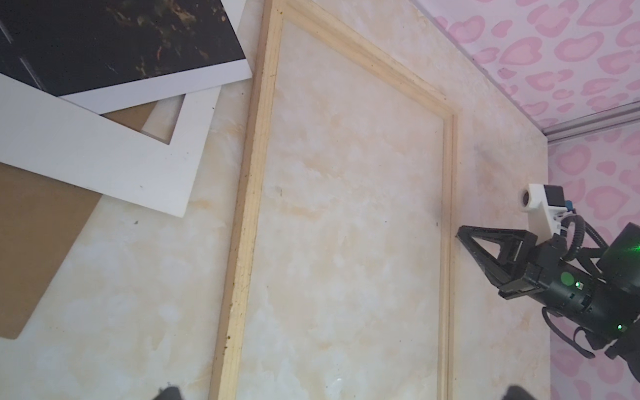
### depth of the spot at pixel 388,119 relative to the spot at pixel 334,211, how much more
Report lengths in centimetres. Just the number.
7.3

### Tell me the depth offset from the white mat board @ 83,151 to the spot at pixel 295,336. Report lengths in centimetres. Just the number.
8.0

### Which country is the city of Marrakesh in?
Morocco

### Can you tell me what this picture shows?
A light wooden frame lies on a beige marbled surface, with a dark print, a white mat board and a brown board at the left, a black robot arm at the right, and pink heart-patterned material behind.

### Check whether the distance from the camera to the spot at pixel 136,190 is below 20 cm. Write 1 for yes and 0 for no.
0

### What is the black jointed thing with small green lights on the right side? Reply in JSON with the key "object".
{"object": "robot arm"}

### Please compute the straight-line distance between the spot at pixel 638,282 and the white mat board @ 83,151. Report lengths in centimetres. Just the number.
52.7

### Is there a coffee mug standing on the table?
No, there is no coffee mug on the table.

